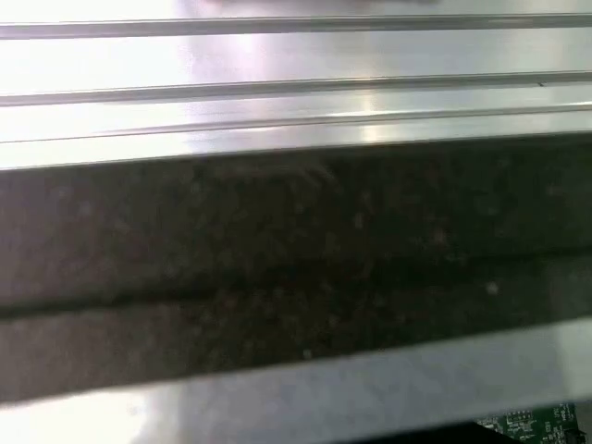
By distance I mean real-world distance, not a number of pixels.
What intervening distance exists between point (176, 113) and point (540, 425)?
248 mm

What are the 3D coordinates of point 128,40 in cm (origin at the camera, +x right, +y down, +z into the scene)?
(-9.4, -10.4, 20.2)

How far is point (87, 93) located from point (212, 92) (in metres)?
0.067

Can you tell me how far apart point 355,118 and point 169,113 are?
0.350ft

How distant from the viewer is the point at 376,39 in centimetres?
22.0

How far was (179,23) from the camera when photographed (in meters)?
0.206

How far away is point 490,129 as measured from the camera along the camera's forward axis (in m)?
0.221

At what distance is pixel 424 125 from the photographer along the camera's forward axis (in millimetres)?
217

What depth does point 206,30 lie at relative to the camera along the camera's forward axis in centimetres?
20.8

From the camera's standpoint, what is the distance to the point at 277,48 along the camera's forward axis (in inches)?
8.36

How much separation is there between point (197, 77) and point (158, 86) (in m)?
0.022

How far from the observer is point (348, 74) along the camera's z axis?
0.712 ft

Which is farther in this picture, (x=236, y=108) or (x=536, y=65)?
(x=536, y=65)

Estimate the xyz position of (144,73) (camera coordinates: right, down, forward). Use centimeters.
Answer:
(-8.5, -8.5, 20.2)

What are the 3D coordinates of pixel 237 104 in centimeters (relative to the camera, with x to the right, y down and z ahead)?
(-3.4, -7.0, 20.9)

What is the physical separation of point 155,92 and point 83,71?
0.040 meters

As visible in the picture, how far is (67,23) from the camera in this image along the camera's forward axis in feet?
0.655

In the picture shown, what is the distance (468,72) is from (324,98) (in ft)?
0.307

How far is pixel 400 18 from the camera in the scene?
0.221 metres

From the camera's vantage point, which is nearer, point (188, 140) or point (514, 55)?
point (188, 140)

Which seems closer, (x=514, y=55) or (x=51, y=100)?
(x=51, y=100)
